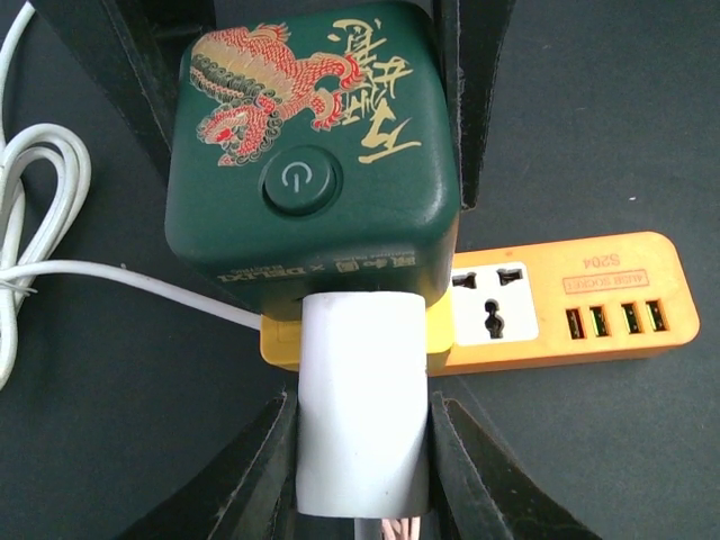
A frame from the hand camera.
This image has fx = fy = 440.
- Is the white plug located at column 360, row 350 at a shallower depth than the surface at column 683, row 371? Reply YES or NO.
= YES.
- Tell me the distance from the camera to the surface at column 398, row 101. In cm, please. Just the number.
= 8.6
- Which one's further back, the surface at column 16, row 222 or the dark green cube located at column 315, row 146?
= surface at column 16, row 222
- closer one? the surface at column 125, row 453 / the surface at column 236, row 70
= surface at column 236, row 70
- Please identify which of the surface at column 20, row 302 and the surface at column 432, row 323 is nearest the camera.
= surface at column 432, row 323
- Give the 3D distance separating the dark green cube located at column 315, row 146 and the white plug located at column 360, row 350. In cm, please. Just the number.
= 4.0
